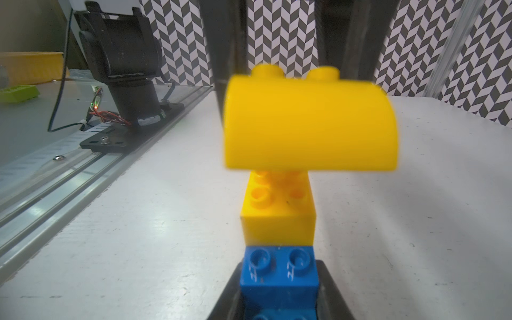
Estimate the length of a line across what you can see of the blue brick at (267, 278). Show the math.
Physical size ≈ 3.0 cm
Edges: (240, 278), (318, 278)
Size in the image = 318 − 240 = 78 px
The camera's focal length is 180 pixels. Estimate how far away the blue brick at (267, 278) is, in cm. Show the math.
Depth = focal length × physical size ÷ size in the image = 180 × 3.0 ÷ 78 = 6.9 cm
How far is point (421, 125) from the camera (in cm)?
36.9
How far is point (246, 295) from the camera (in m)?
0.072
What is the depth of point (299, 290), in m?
0.068
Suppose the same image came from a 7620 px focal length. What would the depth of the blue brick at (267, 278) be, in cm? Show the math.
Depth = focal length × physical size ÷ size in the image = 7620 × 3.0 ÷ 78 = 293.1 cm
